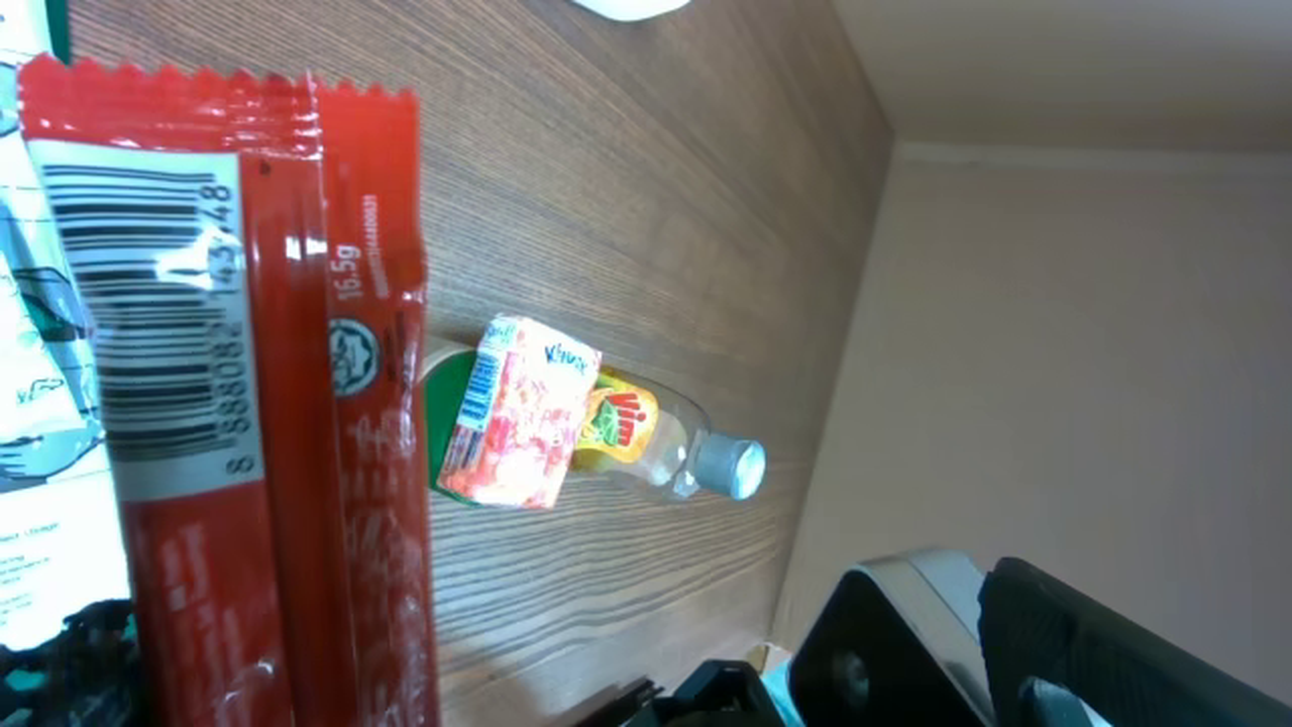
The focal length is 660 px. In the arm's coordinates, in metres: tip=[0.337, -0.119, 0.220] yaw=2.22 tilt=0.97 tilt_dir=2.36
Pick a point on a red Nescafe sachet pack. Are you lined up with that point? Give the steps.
Red Nescafe sachet pack: pixel (231, 182)
Where the gripper would land, going straight down: (77, 325)
Gap right in the picture: about -0.031 m (measured parallel to the ground, though from here the point appears right of the landing spot)
Gap up in the picture: about 0.058 m
Picture right, in the arm's axes = (cos(yaw), sin(yaw)) = (cos(2.22), sin(2.22)) = (-0.605, 0.797)
Picture up, in the arm's axes = (-sin(yaw), cos(yaw)) = (-0.797, -0.605)
Move = gap right * picture right + gap up * picture up = -0.031 * (-0.605, 0.797) + 0.058 * (-0.797, -0.605) = (-0.027, -0.060) m
New position = tip + move = (0.337, -0.119) + (-0.027, -0.060) = (0.310, -0.179) m
Distance to move = sqrt((-0.027)^2 + (-0.060)^2) = 0.066 m
Lined up (within 0.02 m)? 0.066 >= 0.02, so no
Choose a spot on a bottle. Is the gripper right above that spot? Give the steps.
Bottle: pixel (653, 445)
Where the gripper would land, going straight down: (77, 325)
Gap right in the picture: about 0.195 m
Gap up in the picture: about -0.093 m
Picture right, in the arm's axes = (cos(yaw), sin(yaw)) = (cos(2.22), sin(2.22)) = (-0.605, 0.797)
Picture up, in the arm's axes = (-sin(yaw), cos(yaw)) = (-0.797, -0.605)
Move = gap right * picture right + gap up * picture up = 0.195 * (-0.605, 0.797) + (-0.093) * (-0.797, -0.605) = (-0.044, 0.212) m
New position = tip + move = (0.337, -0.119) + (-0.044, 0.212) = (0.293, 0.093) m
Distance to move = sqrt((-0.044)^2 + 0.212^2) = 0.217 m
Lined up (within 0.02 m)? 0.217 >= 0.02, so no
